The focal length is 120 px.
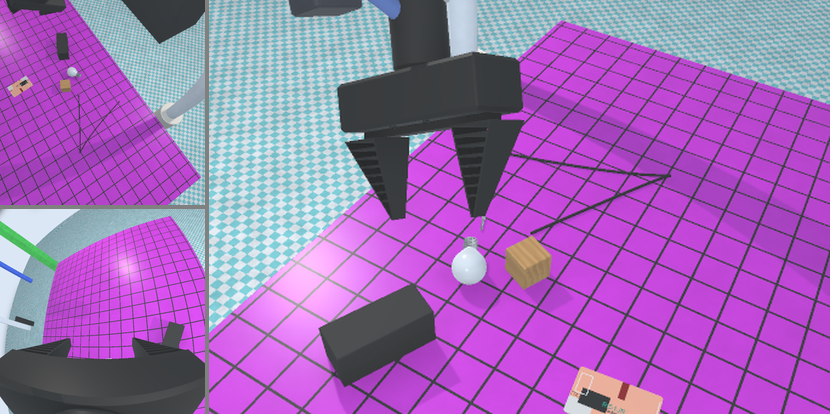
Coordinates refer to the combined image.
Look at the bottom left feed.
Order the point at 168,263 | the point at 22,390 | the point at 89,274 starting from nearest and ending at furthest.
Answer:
the point at 22,390 < the point at 168,263 < the point at 89,274

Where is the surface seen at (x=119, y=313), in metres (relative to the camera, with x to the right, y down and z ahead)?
(0.060, 0.006, 0.412)

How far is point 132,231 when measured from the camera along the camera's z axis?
496 millimetres

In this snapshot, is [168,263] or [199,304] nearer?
[199,304]

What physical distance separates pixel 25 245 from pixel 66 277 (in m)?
1.071

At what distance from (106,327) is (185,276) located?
1.061 feet

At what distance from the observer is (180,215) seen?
1.027 meters

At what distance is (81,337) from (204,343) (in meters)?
0.430

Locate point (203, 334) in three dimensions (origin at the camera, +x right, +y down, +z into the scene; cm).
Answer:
(27.4, 7.0, 24.5)

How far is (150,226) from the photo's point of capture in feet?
1.463

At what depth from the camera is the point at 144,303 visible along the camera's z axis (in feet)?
1.217

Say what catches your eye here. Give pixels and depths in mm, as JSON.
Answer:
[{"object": "box", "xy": [173, 334], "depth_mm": 255}]

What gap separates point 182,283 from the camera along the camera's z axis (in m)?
0.315

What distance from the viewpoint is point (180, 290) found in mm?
314

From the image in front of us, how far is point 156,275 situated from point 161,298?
8.8 centimetres

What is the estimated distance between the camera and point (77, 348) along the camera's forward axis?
468mm

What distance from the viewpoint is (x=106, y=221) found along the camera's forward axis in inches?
72.43
